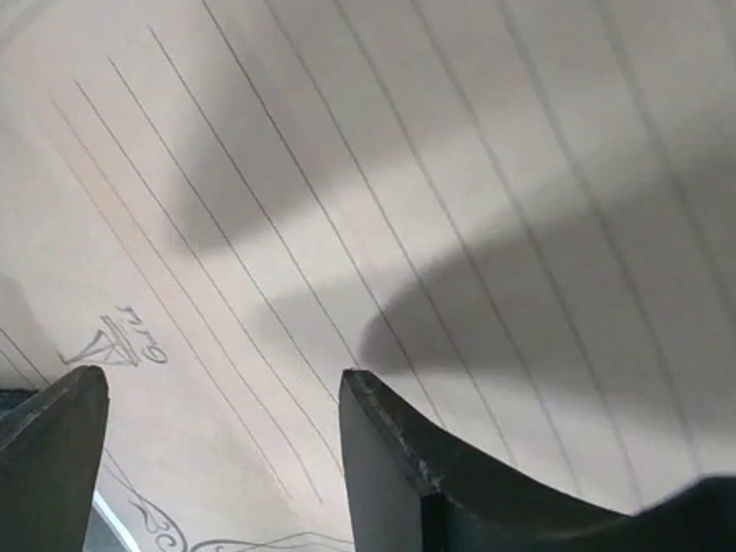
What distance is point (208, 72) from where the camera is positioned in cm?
13.1

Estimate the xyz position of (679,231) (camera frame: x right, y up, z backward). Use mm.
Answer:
(46, 7, -116)

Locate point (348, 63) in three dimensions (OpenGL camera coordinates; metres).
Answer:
(-0.004, 0.035, -0.120)

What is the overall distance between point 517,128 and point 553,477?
79 mm

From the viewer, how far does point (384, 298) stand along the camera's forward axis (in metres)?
0.146

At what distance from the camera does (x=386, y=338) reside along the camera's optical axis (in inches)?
6.00

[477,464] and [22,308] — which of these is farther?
[22,308]

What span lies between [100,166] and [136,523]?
0.133 m

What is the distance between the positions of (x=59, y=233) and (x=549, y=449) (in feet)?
0.410

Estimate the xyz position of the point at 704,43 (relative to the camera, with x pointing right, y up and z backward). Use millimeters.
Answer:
(42, 30, -100)

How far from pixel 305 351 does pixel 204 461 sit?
0.064 m

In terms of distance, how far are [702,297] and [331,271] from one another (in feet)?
0.213

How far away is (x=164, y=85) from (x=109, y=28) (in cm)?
1.5

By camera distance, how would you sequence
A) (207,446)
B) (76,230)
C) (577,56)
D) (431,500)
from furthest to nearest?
(207,446)
(76,230)
(577,56)
(431,500)

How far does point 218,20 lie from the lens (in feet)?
0.407

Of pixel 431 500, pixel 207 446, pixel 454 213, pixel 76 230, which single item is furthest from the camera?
pixel 207 446

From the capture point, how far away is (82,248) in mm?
172

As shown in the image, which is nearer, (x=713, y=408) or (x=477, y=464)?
(x=477, y=464)

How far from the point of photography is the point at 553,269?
0.128m

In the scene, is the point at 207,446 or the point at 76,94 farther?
the point at 207,446

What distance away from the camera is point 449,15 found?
10.9 centimetres

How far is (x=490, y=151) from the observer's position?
11.9 centimetres

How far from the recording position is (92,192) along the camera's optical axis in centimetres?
16.2
